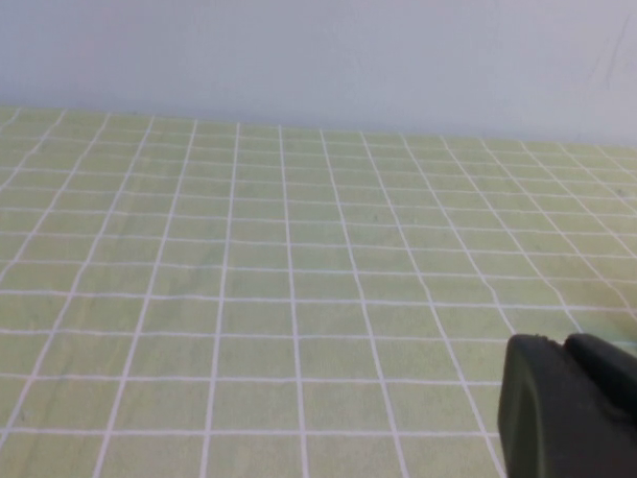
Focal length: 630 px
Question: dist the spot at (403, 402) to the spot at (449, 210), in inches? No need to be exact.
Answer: Approximately 11 inches.

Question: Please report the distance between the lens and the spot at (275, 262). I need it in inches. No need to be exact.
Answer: The spot at (275, 262) sits about 20 inches away.

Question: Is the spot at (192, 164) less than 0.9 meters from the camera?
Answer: Yes.

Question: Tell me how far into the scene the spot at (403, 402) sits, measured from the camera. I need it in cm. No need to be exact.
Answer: It's about 38 centimeters away.

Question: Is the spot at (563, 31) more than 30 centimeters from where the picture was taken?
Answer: Yes.

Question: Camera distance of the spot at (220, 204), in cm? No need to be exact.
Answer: Around 59 centimeters.

